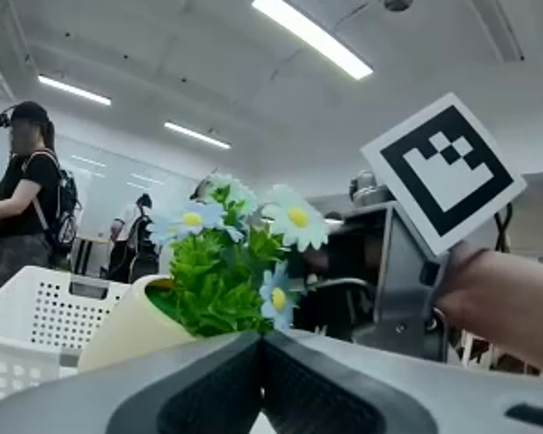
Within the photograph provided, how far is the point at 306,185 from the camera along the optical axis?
469.0cm

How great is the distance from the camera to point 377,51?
2842 mm

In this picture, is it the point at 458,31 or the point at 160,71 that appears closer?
the point at 458,31

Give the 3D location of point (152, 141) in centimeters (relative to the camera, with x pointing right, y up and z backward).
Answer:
(-242.3, 152.7, -515.6)

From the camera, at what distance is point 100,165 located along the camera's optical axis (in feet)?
15.007

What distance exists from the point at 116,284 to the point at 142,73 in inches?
188.68

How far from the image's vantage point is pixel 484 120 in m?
2.393

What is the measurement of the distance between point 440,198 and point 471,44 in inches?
137.14

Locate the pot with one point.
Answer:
(111, 331)

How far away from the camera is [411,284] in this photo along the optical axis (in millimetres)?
114

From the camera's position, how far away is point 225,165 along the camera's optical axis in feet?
19.730

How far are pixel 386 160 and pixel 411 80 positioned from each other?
398.6 cm

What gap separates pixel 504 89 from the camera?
2200 millimetres

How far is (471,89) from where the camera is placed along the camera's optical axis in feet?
8.246

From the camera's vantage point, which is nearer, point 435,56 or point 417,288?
point 417,288

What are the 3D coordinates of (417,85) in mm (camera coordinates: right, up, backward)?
(1933, 1707, -3129)

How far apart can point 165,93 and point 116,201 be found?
2.233 m

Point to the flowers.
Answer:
[230, 259]

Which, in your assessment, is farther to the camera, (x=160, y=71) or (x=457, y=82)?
(x=160, y=71)
